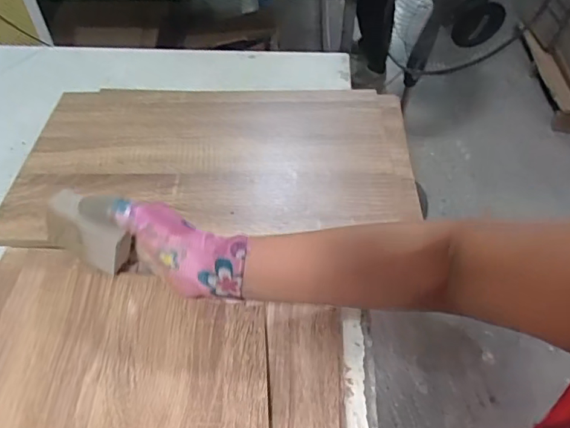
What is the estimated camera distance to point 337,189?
684mm

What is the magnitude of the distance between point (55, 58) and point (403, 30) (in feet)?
2.935

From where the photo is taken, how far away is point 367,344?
61.5 centimetres

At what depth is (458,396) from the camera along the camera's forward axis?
1.484 m

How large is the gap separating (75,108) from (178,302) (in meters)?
0.566

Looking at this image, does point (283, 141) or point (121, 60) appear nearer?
point (283, 141)

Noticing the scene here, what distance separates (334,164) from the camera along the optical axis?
722 mm

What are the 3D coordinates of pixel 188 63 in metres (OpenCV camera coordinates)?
(-0.229, -0.358, 1.130)

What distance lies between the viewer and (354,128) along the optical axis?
0.788m

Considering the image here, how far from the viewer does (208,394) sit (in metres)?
0.369

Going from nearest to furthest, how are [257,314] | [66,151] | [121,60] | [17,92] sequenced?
[257,314] → [66,151] → [17,92] → [121,60]

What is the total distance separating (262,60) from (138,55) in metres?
0.293

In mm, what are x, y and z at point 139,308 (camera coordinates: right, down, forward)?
(-128, 83, 417)

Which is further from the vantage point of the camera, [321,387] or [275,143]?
[275,143]

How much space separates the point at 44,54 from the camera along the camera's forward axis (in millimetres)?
1108

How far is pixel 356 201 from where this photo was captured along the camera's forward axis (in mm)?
673

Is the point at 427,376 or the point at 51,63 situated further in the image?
the point at 427,376

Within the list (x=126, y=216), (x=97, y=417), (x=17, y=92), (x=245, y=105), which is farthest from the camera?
(x=17, y=92)

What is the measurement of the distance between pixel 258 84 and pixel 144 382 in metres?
0.908

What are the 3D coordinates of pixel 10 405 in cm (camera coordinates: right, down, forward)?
(-19.6, 13.7, 33.7)

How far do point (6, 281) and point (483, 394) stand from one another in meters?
1.444

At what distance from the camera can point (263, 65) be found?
111.9 centimetres

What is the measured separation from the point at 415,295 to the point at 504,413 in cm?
129.5
